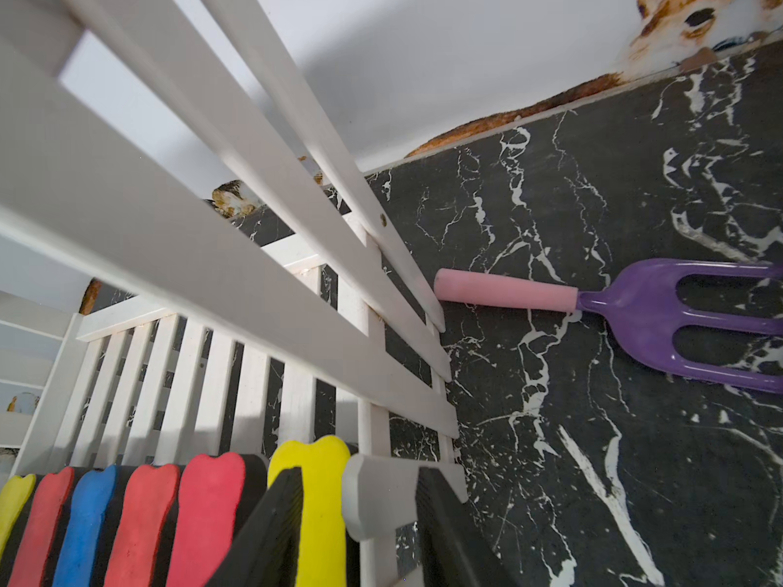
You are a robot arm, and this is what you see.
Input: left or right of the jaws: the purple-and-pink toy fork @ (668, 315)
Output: Right.
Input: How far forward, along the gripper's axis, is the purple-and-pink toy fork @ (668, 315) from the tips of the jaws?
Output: 12 centimetres.
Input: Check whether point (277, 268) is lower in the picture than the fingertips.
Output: No.
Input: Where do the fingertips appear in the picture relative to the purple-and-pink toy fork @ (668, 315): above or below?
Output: Below.
